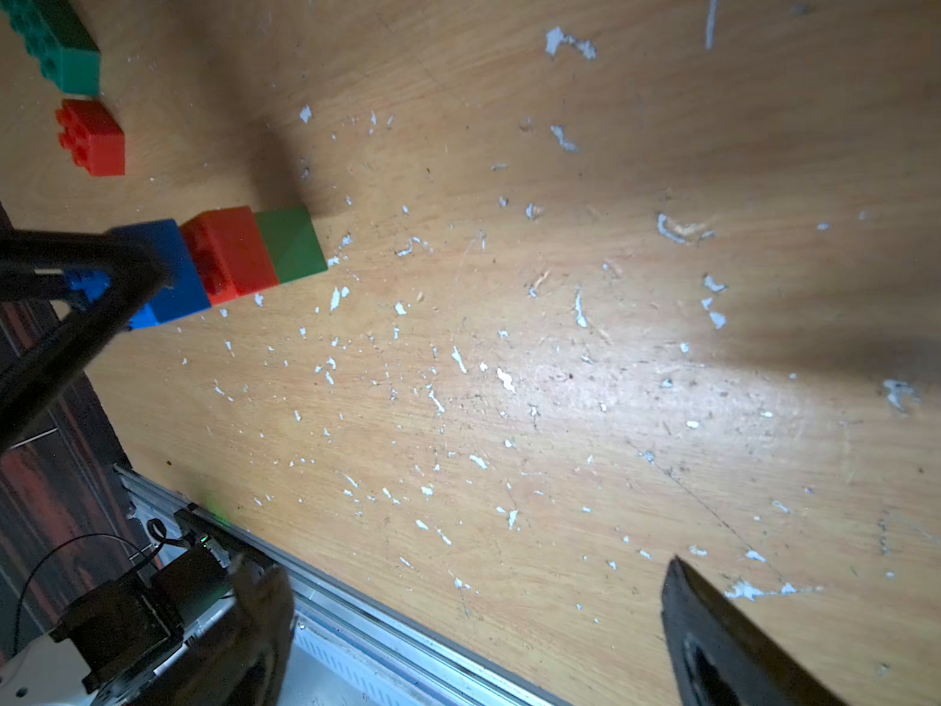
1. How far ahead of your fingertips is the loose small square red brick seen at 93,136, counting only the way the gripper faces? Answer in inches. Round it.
approximately 9 inches
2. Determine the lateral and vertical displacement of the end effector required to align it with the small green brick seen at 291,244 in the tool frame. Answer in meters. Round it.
0.09 meters to the left, then 0.05 meters up
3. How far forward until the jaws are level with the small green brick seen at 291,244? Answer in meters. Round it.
approximately 0.13 meters
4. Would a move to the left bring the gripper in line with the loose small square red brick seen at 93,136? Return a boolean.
true
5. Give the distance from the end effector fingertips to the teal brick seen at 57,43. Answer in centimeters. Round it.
approximately 36 centimeters
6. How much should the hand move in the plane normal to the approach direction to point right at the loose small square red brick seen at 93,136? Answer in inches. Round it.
10 inches to the left, then 4 inches up
